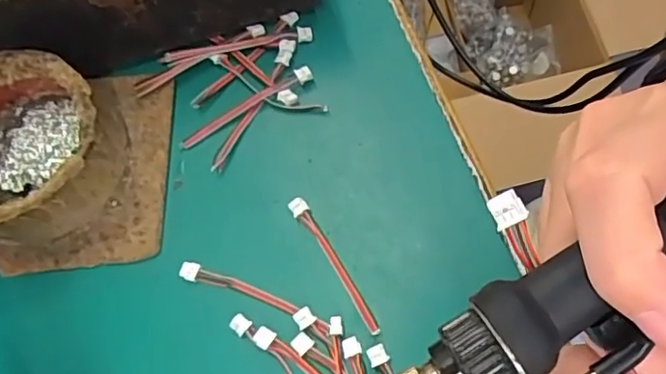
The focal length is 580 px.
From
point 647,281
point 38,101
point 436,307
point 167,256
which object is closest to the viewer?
point 647,281

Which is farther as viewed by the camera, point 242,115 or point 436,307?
point 242,115

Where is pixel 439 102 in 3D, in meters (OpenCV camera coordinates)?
(0.058, -0.046, 0.308)

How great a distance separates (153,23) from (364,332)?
0.618 ft

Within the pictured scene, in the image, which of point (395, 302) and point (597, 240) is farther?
point (395, 302)

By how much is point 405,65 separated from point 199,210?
0.436 ft

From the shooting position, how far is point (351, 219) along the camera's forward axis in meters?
0.291

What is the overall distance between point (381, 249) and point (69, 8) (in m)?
0.183

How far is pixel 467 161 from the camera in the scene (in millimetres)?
294

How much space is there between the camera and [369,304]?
0.274m

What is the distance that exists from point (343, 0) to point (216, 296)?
17.9 cm

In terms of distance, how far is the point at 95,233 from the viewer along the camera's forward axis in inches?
12.13

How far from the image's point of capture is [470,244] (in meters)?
0.277

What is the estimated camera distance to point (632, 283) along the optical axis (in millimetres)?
108

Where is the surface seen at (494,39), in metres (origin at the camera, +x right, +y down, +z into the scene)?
(0.324, -0.297, 1.119)

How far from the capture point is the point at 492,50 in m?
1.110

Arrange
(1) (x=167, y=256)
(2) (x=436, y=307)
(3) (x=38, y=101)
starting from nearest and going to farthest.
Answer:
(2) (x=436, y=307) → (1) (x=167, y=256) → (3) (x=38, y=101)

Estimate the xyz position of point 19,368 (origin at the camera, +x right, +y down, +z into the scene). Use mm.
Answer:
(-134, 79, 289)

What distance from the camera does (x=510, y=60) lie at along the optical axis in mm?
1093

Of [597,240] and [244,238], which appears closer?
[597,240]

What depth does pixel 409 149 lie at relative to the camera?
302mm

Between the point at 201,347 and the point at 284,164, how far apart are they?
9.5 centimetres

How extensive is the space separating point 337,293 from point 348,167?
66 millimetres
